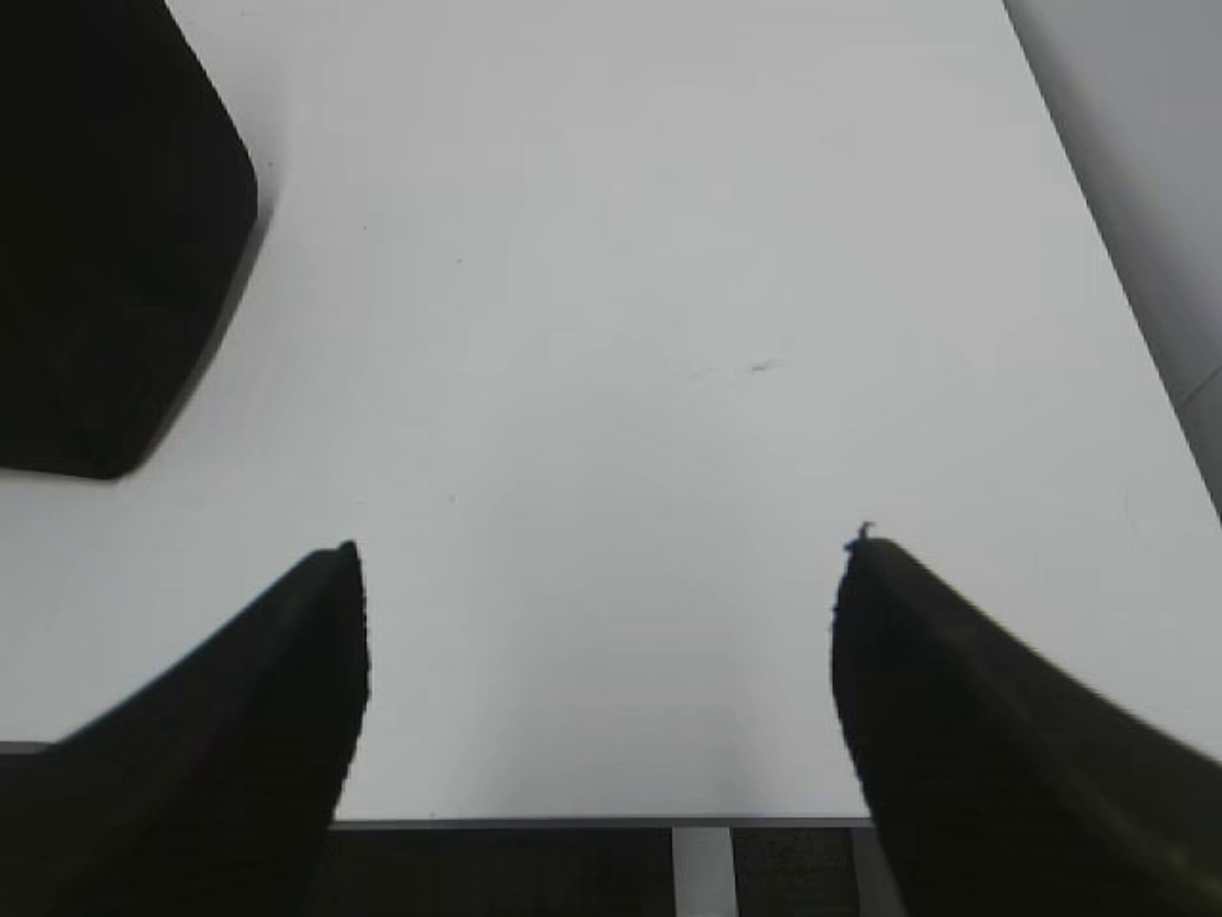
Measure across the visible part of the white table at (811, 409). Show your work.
True size ≈ 39.4 cm
Endpoints: (188, 409), (1171, 409)
Apparent size = 1171 − 188 = 983 px
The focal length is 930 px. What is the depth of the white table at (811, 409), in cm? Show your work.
Distance = focal length × true size / apparent size = 930 × 39.4 / 983 = 37.3 cm
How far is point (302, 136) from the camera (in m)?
0.44
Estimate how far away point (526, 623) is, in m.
0.33
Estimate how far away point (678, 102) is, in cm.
47.0
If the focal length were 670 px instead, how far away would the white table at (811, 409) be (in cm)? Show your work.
Distance = focal length × true size / apparent size = 670 × 39.4 / 983 = 26.9 cm
